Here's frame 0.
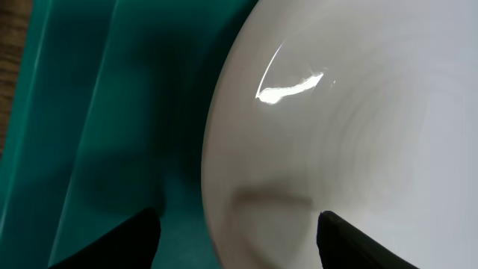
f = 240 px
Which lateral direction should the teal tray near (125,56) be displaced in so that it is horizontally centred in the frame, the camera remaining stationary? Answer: right
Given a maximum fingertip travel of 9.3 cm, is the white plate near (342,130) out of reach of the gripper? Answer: no
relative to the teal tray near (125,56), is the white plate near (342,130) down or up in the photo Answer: down
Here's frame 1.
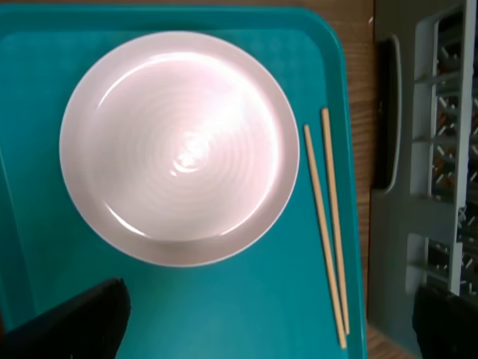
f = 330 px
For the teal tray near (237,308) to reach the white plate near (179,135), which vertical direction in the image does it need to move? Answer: up
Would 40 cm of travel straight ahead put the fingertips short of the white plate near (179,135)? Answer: no
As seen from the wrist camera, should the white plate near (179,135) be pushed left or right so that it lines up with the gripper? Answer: right
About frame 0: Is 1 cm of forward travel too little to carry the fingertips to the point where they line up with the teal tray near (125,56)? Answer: yes
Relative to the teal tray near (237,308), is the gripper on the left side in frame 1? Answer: no
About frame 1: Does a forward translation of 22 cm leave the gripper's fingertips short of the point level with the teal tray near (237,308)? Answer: no
